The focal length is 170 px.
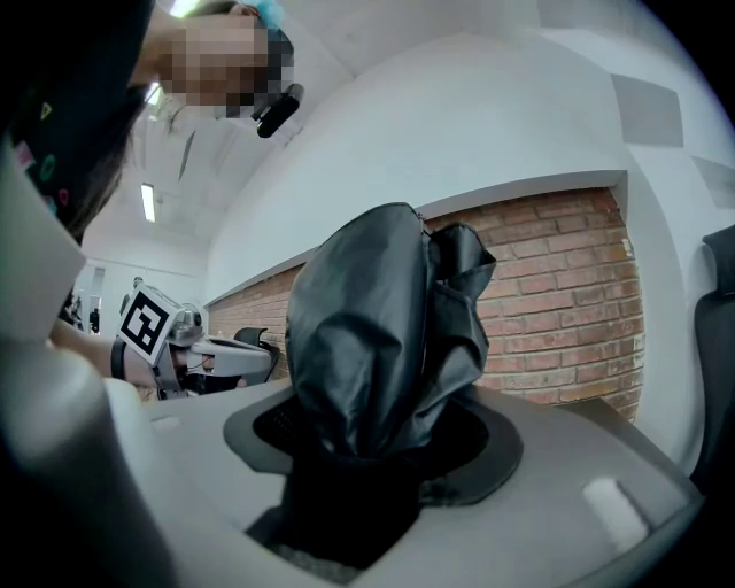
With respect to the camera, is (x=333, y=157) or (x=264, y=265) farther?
(x=264, y=265)

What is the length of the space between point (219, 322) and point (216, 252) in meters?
1.195

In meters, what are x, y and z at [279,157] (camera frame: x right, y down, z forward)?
(-0.861, -1.271, 1.302)

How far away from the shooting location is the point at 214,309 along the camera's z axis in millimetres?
2633

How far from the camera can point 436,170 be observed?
472mm

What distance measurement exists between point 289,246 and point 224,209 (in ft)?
9.160

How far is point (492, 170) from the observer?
0.377 m

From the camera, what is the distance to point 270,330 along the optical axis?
1.189 meters

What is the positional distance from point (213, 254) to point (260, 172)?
2061 mm

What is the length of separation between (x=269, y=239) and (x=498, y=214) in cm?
128.4

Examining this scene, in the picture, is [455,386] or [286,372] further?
[286,372]

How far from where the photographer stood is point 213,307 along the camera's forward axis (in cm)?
274.0

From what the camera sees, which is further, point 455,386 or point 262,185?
point 262,185

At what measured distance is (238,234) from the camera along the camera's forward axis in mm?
1603

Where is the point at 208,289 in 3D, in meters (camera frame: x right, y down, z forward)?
(-2.901, -0.007, 2.442)

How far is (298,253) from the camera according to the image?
0.838 m

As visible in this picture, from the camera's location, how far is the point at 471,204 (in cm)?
47.9

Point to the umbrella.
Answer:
(378,334)
